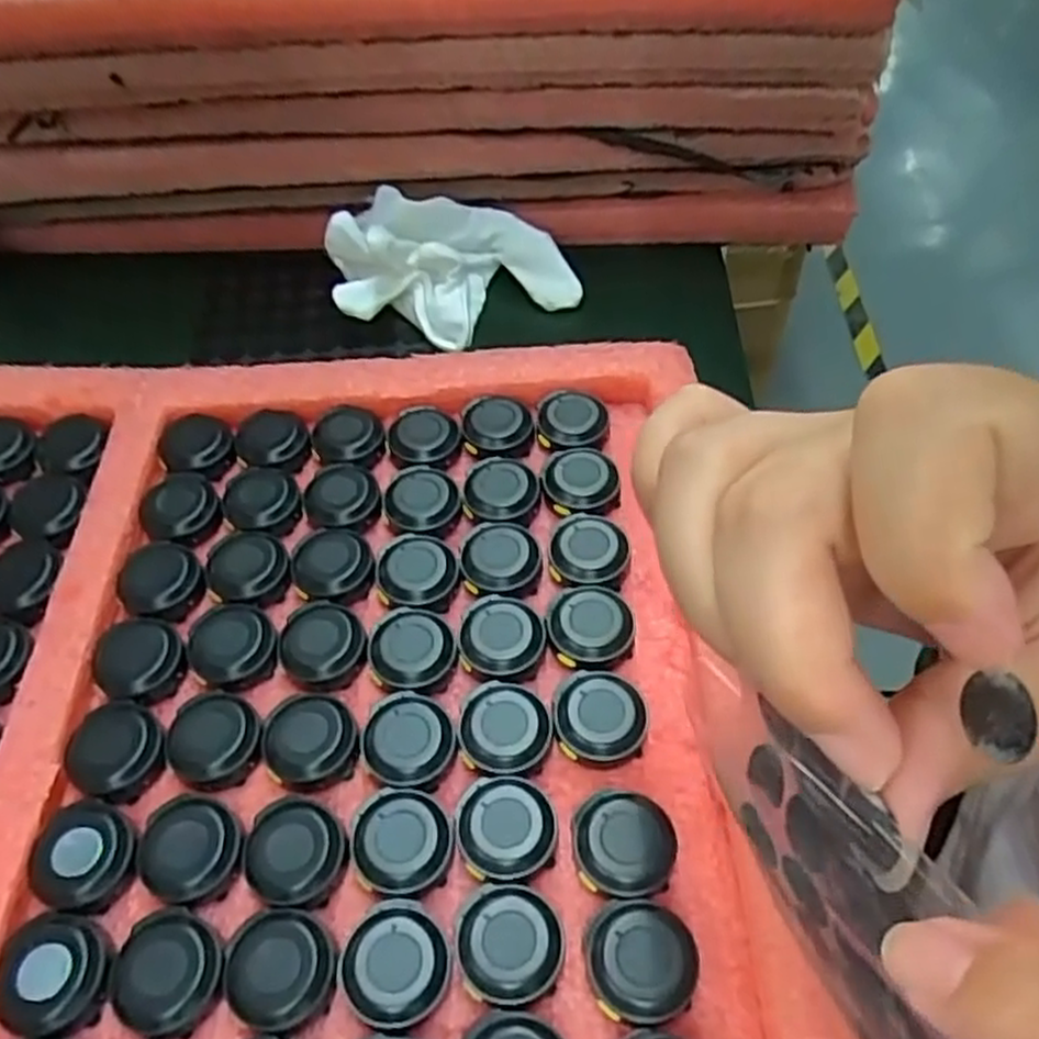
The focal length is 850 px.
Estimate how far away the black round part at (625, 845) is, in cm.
25.0
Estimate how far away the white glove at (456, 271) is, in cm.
41.0
